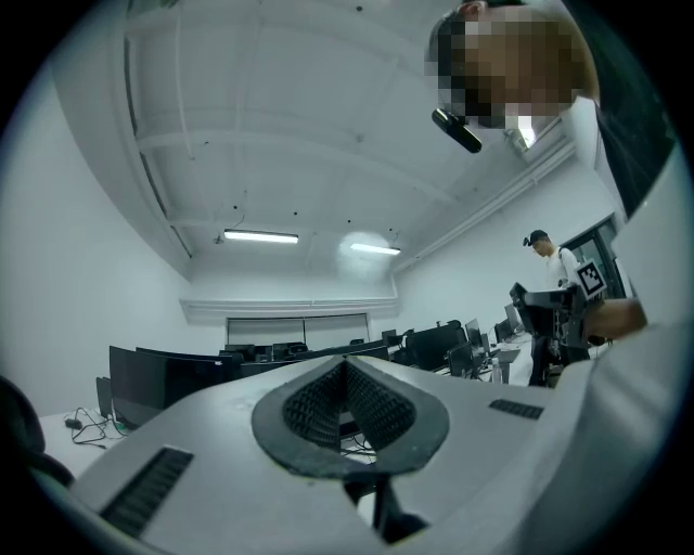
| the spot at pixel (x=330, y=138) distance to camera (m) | 1.74 |
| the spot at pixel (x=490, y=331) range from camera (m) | 2.52 |
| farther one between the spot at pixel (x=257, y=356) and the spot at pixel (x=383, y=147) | spot at pixel (x=257, y=356) |
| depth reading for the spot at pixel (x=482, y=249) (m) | 2.80 |
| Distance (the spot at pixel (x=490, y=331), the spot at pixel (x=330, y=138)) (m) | 4.26 |
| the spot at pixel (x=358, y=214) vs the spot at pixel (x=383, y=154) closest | spot at pixel (x=383, y=154) |
